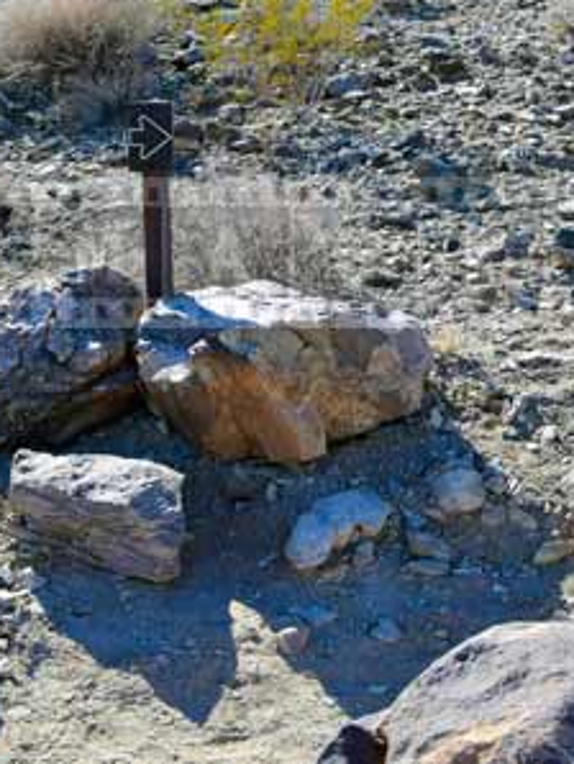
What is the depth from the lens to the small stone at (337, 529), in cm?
424.6
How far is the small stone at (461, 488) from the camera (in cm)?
430.7
